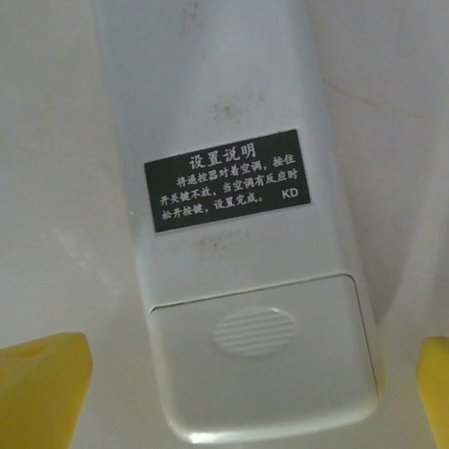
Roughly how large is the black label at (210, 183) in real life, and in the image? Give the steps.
True span ~ 3.7 cm
Edges: (149, 196), (302, 166)
Apparent span = sqrt((302 - 149)**2 + (196 - 166)**2) = 156 px
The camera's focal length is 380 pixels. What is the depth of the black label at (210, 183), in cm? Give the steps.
Depth = focal length * true span / apparent span = 380 * 3.7 / 156 = 9.0 cm
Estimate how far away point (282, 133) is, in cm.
8.6
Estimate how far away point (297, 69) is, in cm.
8.6
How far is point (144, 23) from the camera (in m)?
0.09
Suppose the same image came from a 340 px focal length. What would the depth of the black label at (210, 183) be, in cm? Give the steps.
Depth = focal length * true span / apparent span = 340 * 3.7 / 156 = 8.1 cm
